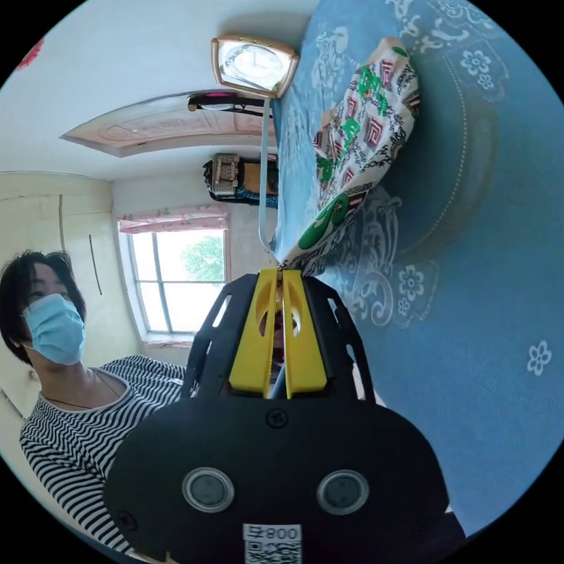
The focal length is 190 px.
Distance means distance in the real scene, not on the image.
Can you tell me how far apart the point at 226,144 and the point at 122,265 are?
12.546 feet

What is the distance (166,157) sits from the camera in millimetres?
2317

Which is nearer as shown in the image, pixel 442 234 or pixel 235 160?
pixel 442 234

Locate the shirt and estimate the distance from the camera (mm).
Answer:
[365,130], 262 mm

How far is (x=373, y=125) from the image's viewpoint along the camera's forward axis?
9.43 inches

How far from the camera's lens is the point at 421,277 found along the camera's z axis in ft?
0.692

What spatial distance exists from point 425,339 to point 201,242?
4581mm

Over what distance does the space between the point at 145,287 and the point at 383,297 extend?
5639mm

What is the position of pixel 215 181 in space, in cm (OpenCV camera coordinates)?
(-105.3, -158.8, 259.0)

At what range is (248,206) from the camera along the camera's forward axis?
3764mm

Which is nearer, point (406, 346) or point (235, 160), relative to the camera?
point (406, 346)

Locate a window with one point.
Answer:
(176, 280)

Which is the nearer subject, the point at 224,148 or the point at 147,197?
the point at 224,148

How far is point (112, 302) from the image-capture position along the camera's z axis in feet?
10.993

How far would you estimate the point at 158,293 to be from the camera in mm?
4469

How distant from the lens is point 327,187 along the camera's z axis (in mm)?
438

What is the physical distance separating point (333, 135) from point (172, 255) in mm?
4737

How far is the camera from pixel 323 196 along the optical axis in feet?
1.535

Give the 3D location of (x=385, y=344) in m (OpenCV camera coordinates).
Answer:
(0.177, 0.107, 0.280)
